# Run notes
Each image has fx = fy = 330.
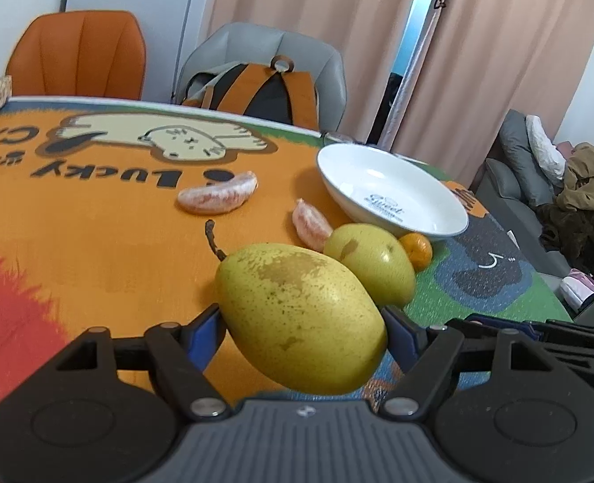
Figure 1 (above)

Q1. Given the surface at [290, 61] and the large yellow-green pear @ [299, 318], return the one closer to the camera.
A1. large yellow-green pear @ [299, 318]

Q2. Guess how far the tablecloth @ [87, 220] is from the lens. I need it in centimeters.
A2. 25.1

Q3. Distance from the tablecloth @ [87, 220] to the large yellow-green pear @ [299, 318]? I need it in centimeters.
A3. 23.7

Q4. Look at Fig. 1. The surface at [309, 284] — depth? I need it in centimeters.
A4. 12.0

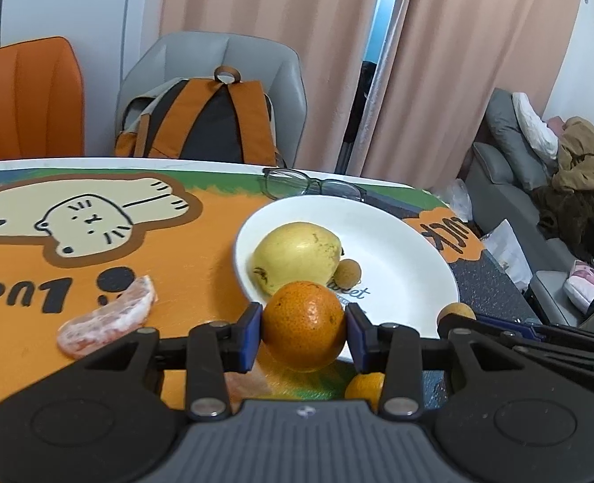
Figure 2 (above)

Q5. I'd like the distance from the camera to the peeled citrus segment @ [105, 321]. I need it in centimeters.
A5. 20.3

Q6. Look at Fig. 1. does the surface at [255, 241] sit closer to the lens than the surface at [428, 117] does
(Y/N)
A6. Y

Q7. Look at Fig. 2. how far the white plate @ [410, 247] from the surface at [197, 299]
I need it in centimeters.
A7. 21.9

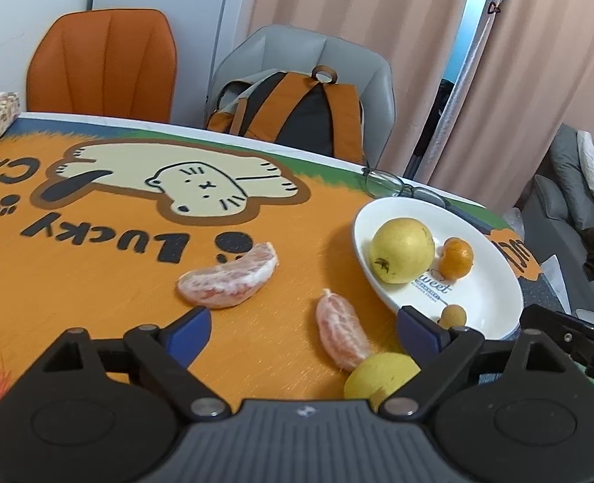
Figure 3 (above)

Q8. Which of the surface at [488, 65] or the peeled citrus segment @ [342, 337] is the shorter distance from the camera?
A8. peeled citrus segment @ [342, 337]

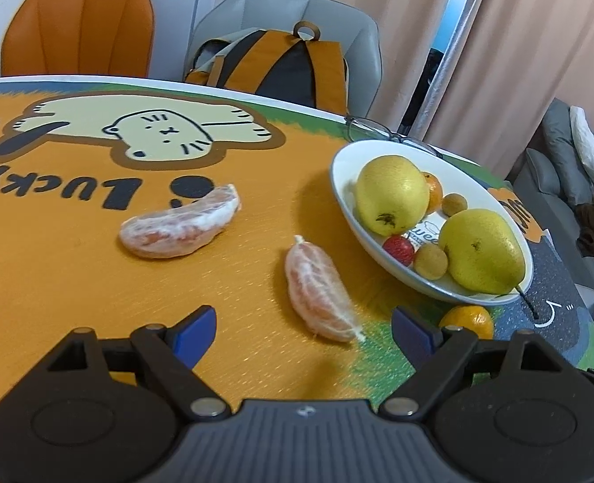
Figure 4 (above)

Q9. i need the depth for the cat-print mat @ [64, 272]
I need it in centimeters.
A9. 17.2

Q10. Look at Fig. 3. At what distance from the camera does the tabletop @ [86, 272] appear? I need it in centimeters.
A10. 24.1

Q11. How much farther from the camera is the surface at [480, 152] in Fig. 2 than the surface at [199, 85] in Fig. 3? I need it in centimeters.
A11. 78.2

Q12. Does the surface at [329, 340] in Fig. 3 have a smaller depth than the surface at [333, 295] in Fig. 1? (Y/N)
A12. N

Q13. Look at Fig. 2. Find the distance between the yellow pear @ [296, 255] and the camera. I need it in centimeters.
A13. 24.5

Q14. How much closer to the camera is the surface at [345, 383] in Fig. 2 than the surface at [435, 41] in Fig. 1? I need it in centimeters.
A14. 113.6

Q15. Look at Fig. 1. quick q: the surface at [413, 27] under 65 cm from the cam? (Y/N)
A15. N

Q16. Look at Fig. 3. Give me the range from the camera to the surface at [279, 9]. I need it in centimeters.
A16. 117.8

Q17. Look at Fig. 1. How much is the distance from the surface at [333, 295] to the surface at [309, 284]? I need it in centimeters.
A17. 1.0

